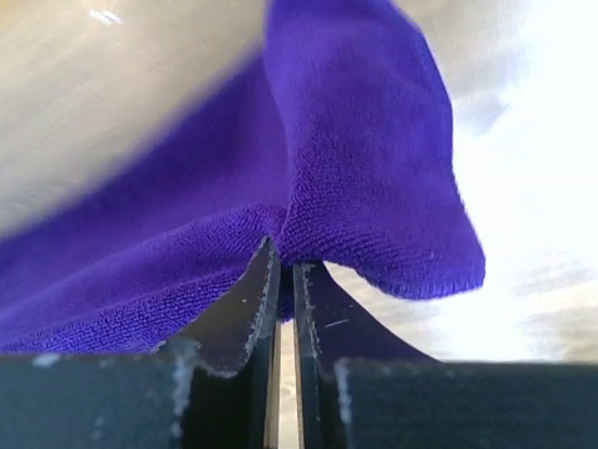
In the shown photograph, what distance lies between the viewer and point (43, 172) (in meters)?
0.39

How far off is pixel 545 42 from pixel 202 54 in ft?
0.68

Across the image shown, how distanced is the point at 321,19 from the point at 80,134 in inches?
9.67

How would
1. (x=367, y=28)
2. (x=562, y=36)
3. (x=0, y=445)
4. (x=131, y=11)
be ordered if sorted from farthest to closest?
(x=131, y=11) > (x=562, y=36) > (x=367, y=28) > (x=0, y=445)

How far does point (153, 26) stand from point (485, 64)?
0.21 m

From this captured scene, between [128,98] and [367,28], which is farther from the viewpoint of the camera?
[128,98]

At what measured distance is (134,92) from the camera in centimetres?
34.9

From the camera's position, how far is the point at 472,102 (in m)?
0.29

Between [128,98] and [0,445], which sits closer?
[0,445]

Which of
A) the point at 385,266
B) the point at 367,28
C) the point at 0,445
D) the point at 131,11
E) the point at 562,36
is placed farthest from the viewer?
the point at 131,11

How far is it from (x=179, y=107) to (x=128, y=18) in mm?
68

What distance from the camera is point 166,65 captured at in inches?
13.25

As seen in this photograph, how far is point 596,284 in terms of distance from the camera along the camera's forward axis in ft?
1.00

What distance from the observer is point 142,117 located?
1.159 feet

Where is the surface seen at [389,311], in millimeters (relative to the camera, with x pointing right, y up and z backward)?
(63, -62, -346)

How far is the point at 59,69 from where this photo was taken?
0.36 meters

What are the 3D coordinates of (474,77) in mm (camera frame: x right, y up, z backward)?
(102, 85, -288)

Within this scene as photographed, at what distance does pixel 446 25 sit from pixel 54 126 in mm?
292

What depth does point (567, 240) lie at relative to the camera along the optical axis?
0.990 feet

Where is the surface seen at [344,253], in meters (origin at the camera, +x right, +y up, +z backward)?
(0.013, -0.009, -0.147)

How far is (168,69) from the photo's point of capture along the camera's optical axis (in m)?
0.34

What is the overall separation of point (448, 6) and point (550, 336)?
216mm

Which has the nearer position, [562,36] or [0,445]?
[0,445]
